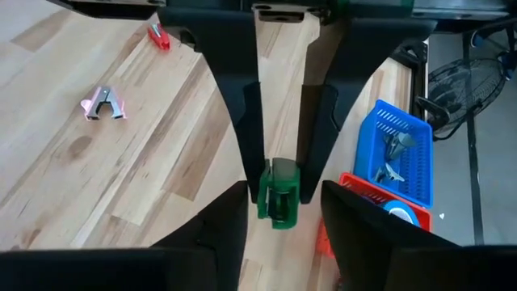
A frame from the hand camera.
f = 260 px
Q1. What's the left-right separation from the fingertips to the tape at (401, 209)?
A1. right 16.8 cm

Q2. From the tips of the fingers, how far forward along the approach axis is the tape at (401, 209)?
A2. 19.1 cm

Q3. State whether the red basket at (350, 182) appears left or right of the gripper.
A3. right

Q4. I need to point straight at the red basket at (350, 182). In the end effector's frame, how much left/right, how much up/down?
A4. right 11.0 cm and down 11.9 cm

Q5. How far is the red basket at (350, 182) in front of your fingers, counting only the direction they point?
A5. 22.4 cm

